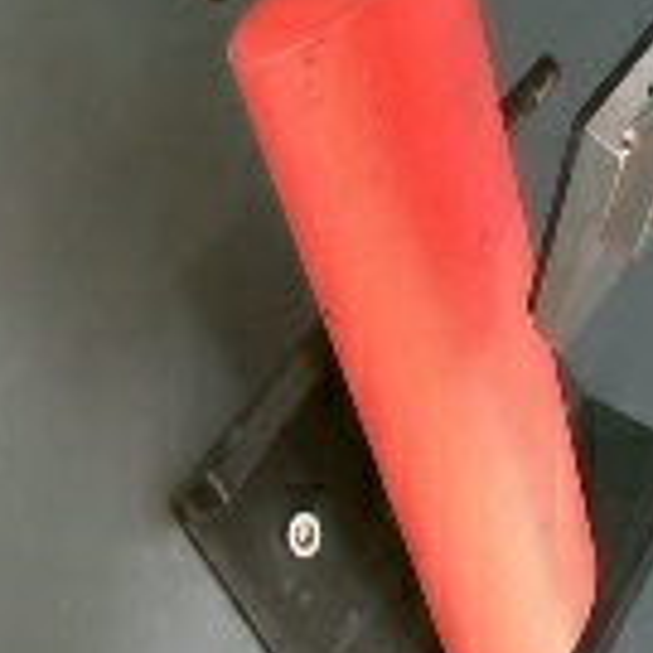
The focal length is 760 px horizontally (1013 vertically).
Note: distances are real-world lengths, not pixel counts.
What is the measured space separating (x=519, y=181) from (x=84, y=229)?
0.498ft

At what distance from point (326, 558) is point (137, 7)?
0.143 metres

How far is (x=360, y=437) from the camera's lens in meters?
0.232

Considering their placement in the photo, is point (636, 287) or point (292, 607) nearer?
point (292, 607)

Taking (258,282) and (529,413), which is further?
(258,282)

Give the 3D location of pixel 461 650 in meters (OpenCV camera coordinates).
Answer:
(0.036, 0.064, 0.202)

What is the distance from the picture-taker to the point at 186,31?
0.801 ft

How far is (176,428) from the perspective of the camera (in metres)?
0.223

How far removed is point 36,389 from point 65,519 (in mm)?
28

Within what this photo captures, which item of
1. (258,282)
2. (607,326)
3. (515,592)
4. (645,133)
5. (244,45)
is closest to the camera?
(645,133)

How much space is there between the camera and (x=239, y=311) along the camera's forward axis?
0.769ft

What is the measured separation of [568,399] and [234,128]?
0.429 ft

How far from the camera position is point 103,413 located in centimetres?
21.8

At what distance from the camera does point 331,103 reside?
0.128 metres

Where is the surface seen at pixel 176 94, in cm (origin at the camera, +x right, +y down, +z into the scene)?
(-4.8, -5.6, 24.0)

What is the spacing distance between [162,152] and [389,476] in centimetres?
11.0

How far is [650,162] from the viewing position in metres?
0.103

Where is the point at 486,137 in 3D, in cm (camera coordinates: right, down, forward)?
(3.2, -2.8, 14.8)

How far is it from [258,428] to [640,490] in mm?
131

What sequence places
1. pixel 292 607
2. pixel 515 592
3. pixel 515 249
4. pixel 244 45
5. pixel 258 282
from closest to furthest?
pixel 244 45 < pixel 515 249 < pixel 515 592 < pixel 292 607 < pixel 258 282

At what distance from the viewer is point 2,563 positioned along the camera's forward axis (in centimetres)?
20.4

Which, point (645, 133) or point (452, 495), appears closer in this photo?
point (645, 133)

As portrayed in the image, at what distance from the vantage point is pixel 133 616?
21.1 centimetres
